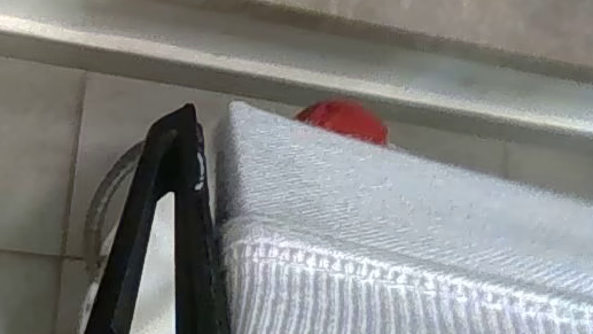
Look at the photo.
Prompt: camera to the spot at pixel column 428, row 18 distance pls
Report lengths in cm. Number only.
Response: 82

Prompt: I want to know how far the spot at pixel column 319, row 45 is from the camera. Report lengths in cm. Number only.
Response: 85

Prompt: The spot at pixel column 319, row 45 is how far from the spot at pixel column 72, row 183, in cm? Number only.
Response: 34

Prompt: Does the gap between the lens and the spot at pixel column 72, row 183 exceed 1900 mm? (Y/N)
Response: N.

